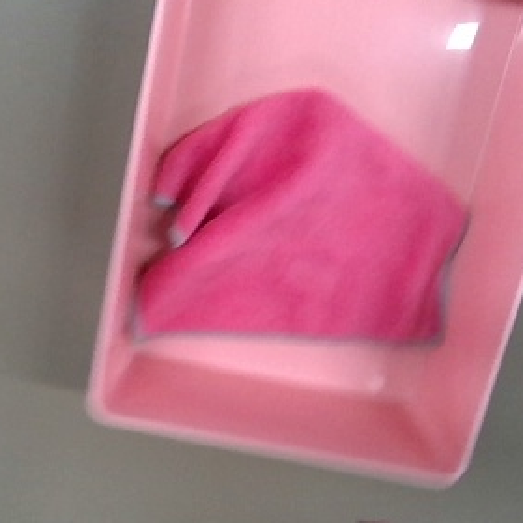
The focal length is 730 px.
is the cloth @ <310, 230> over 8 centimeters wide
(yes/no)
Yes
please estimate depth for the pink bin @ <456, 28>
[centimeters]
48 centimeters
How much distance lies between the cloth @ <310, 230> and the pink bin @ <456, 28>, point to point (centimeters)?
16 centimeters
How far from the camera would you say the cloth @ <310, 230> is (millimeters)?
504 millimeters
